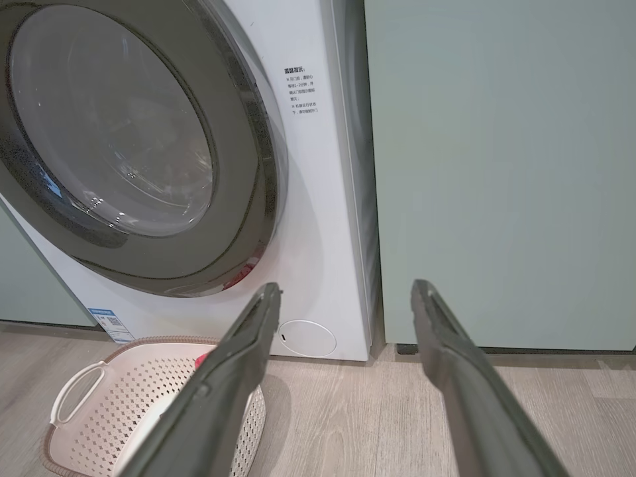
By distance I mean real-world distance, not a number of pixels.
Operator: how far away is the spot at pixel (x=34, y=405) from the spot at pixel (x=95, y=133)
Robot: Roughly 25.9 inches
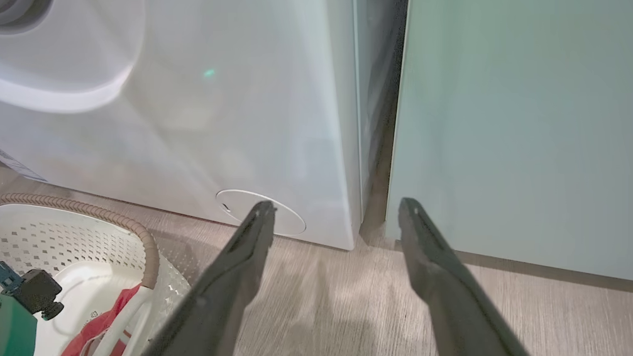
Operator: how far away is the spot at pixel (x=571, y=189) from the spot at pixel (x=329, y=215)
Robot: Roughly 8.1 inches
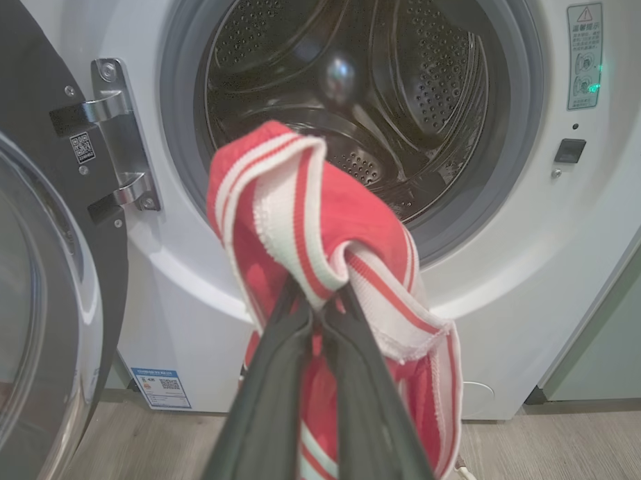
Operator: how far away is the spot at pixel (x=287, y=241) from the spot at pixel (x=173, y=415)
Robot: Roughly 25.7 inches
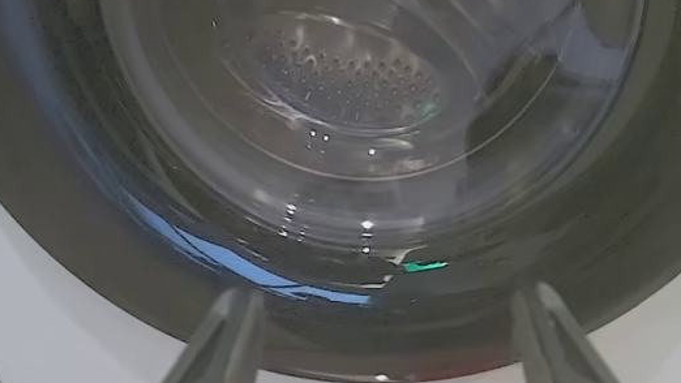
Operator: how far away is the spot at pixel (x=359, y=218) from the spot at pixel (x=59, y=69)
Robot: Roughly 8.1 inches
